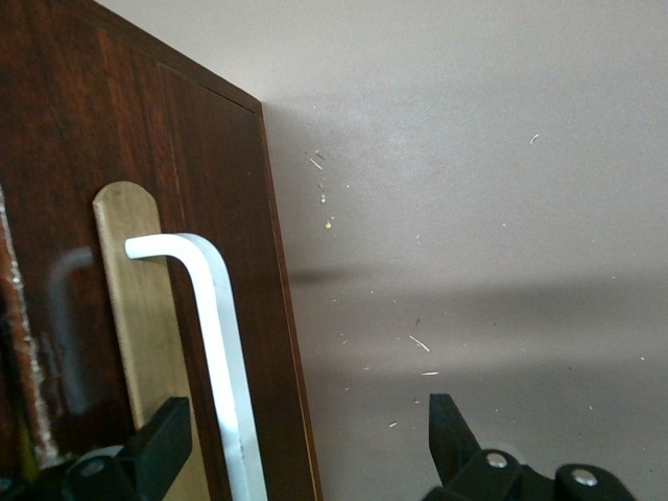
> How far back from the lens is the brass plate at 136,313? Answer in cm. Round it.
about 14 cm
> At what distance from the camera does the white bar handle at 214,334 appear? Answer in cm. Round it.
about 14 cm
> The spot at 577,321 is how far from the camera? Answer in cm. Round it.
about 25 cm
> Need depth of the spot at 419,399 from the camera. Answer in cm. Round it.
about 28 cm
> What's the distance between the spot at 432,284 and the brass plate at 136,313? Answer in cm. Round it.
about 19 cm
